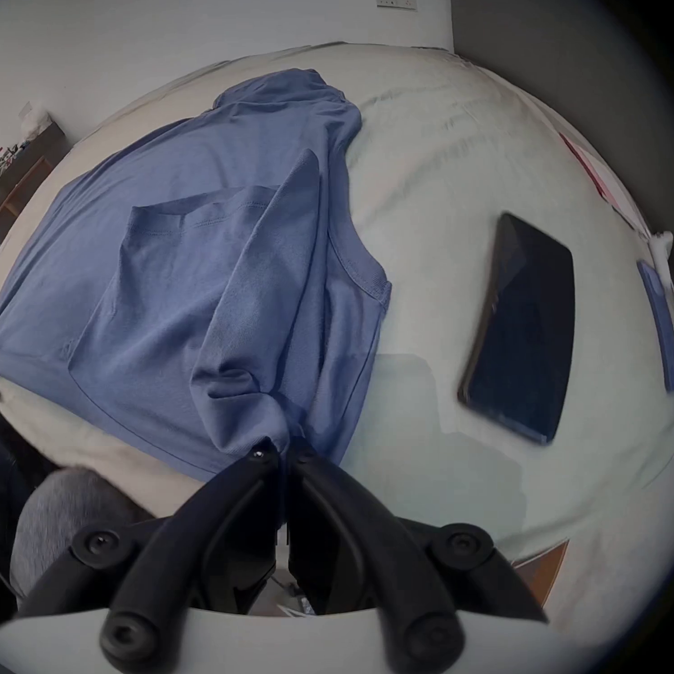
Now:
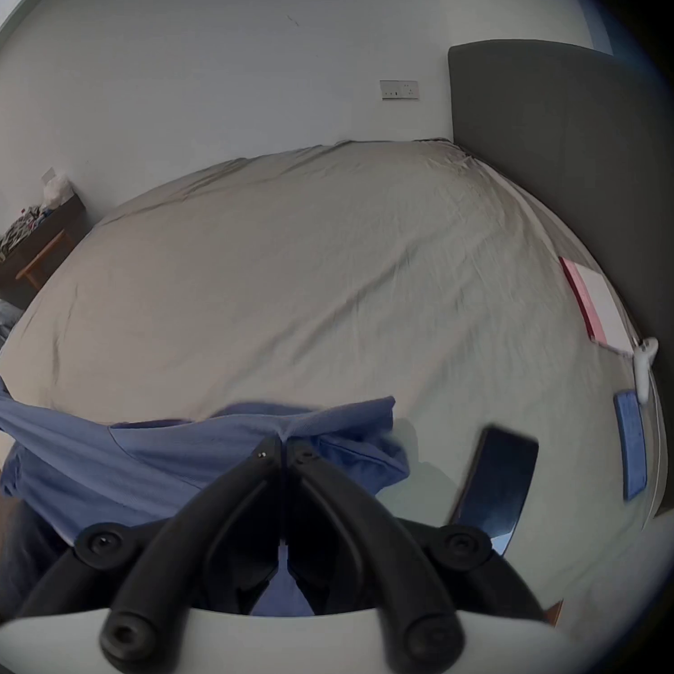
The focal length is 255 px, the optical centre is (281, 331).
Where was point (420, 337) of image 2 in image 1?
[405, 136]
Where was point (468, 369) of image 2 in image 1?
[466, 165]
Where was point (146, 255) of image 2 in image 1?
[121, 140]
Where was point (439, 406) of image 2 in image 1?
[436, 185]
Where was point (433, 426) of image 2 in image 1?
[432, 200]
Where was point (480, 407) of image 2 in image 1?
[489, 196]
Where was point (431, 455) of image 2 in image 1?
[436, 227]
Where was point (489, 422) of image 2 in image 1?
[502, 212]
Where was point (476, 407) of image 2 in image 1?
[483, 194]
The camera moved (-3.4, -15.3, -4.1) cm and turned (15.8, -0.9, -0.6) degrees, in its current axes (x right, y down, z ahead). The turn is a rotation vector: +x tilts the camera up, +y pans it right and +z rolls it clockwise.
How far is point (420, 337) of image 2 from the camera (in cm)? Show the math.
In image 1: (405, 136)
Lens distortion: too large to triangulate
Estimated depth ~ 29.1 cm
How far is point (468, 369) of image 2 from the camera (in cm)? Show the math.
In image 1: (466, 165)
Lens distortion: too large to triangulate
Estimated depth ~ 24.7 cm
